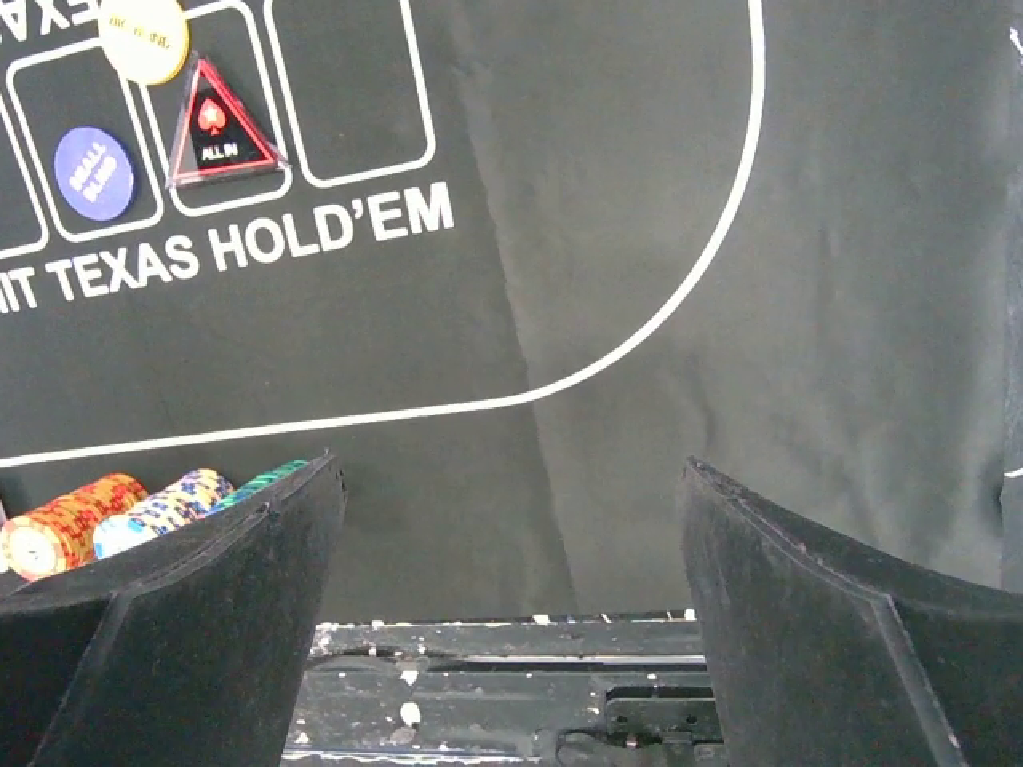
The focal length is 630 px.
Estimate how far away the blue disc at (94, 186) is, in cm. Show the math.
Real size ~ 4.8 cm
Endpoints: (94, 128), (94, 219)
Apparent size = 219 - 128 = 91 px
Depth = focal length * real size / apparent size = 630 * 4.8 / 91 = 33.2 cm
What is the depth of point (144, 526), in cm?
32.0
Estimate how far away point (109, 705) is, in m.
0.064
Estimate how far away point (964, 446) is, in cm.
29.9
